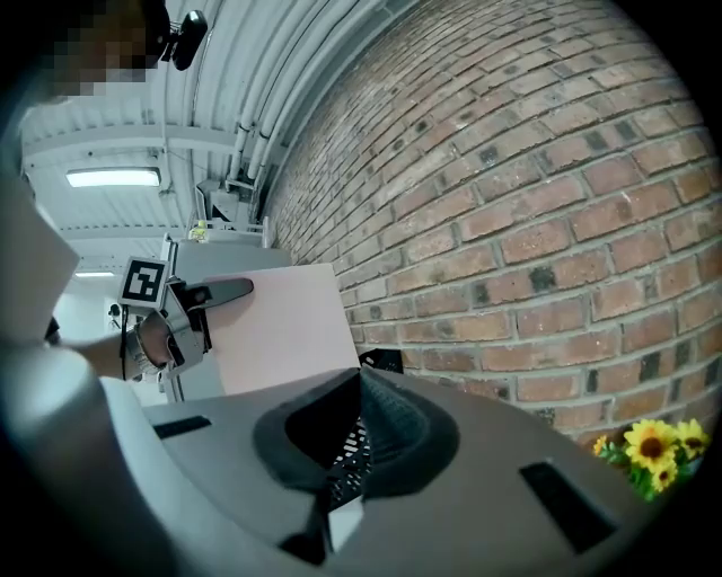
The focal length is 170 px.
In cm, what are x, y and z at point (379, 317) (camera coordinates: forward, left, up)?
(43.8, -5.3, -8.2)

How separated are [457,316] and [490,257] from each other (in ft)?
0.39

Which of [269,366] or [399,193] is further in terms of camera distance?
[399,193]

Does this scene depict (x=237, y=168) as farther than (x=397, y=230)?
Yes

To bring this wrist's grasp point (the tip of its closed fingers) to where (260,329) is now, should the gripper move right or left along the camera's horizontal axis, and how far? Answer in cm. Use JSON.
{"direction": "left", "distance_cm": 14.5}

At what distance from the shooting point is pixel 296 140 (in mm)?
1062

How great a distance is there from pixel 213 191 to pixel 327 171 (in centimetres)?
168.8

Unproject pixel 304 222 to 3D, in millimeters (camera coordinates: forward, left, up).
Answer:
(820, 282, 325)

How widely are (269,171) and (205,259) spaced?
1494 millimetres

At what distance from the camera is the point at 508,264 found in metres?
0.22

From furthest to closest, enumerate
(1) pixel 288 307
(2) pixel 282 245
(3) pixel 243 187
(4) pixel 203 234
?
(3) pixel 243 187 → (2) pixel 282 245 → (4) pixel 203 234 → (1) pixel 288 307

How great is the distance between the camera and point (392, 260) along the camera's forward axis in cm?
40.7

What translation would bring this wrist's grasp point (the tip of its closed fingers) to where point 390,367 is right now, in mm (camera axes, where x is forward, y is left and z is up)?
(251, -78, -131)

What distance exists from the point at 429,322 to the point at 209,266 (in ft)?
2.50

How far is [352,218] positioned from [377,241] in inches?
5.66

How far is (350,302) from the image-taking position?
20.95 inches

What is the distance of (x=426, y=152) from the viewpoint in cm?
31.5

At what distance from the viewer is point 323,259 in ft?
2.17

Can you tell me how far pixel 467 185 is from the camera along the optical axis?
0.26 metres

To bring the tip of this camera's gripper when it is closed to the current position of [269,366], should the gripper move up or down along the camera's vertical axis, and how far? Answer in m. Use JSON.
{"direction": "down", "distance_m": 0.069}

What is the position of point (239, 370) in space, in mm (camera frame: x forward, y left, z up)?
(206, 176, -124)

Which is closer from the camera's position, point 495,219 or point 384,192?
point 495,219

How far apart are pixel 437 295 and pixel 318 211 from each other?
2.005 ft

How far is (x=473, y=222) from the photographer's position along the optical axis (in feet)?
0.86

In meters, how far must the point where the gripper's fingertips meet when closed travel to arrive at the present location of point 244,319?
0.21

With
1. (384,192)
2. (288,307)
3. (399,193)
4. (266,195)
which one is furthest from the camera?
(266,195)

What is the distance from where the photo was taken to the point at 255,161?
109.9 cm
